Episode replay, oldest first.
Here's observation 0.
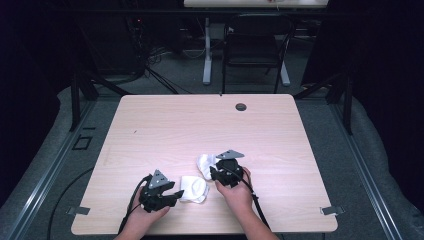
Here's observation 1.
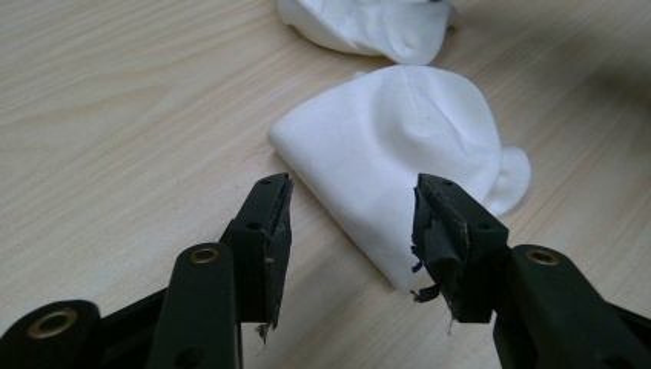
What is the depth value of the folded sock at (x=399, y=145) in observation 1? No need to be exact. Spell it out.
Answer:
fourteen centimetres
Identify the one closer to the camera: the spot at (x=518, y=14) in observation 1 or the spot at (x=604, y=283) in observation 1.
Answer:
the spot at (x=604, y=283) in observation 1
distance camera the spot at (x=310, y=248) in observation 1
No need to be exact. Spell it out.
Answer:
thirteen centimetres
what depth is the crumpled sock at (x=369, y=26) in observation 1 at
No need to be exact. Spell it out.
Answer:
eighteen centimetres
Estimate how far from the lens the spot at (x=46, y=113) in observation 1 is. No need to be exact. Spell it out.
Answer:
fifteen centimetres
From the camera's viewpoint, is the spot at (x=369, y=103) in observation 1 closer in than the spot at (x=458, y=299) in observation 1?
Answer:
nope
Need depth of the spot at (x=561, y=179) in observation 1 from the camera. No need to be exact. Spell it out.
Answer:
sixteen centimetres
